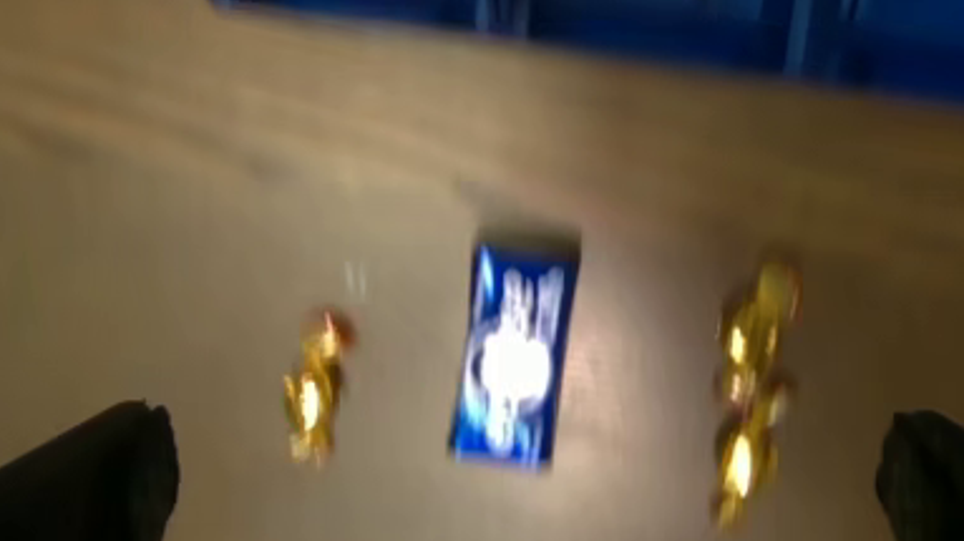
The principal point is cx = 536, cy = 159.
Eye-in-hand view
In inches, what is the displacement from the camera's optical center to the gold candy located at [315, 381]? Use the axes x right, y up, z backward. Answer: (-3.4, -3.4, -12.6)
